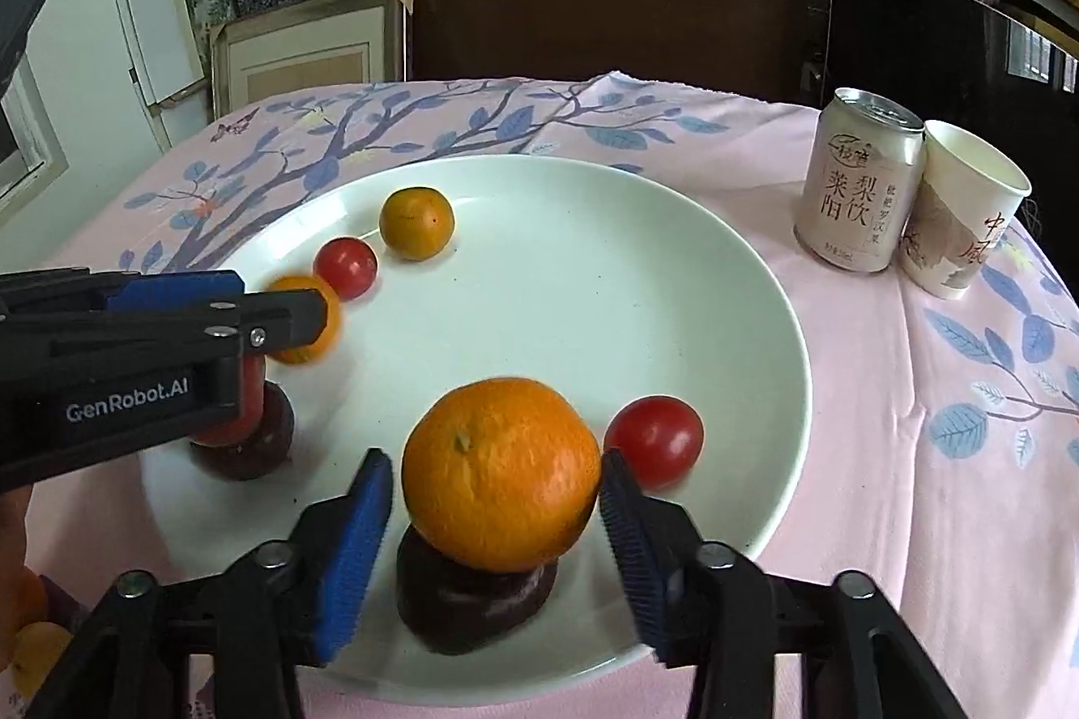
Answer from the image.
I'm about to grab the orange fruit at 501,467. How wide is it?
Answer:
41 mm.
the depth at the orange fruit at 501,467?
Answer:
93 mm.
